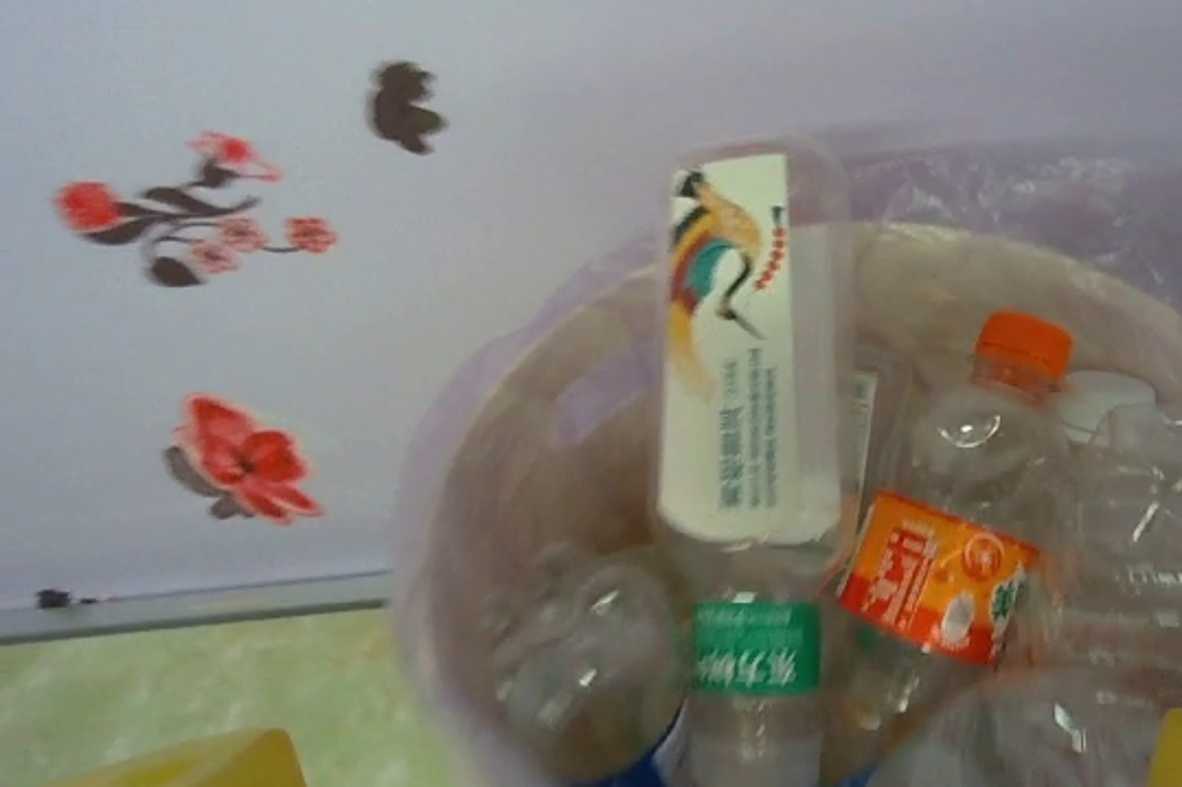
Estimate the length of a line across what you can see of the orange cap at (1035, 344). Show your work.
Real size ≈ 3.0 cm
Edge pixels: (983, 328), (1070, 356)
Size in the image = √((1070 - 983)² + (356 - 328)²) = 91 px
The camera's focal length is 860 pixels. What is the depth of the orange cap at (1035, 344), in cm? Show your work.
Depth = focal length · real size / size in the image = 860 · 3.0 / 91 = 28.4 cm
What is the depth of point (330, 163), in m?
0.388
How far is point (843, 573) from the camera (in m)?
0.278
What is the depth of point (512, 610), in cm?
24.3
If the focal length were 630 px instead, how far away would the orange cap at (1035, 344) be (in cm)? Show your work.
Depth = focal length · real size / size in the image = 630 · 3.0 / 91 = 20.8 cm
